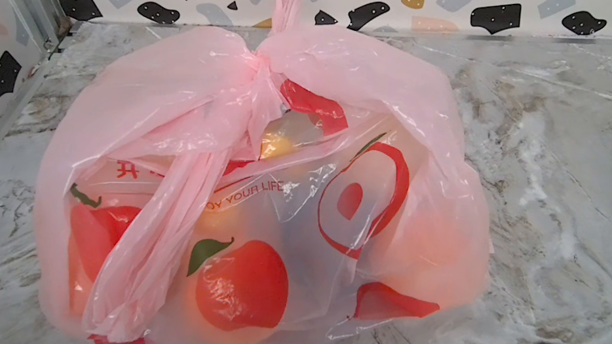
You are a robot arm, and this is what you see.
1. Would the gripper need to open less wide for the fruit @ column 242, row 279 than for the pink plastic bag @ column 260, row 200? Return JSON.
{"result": "yes"}
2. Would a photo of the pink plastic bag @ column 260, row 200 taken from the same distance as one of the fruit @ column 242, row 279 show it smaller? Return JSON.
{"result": "no"}
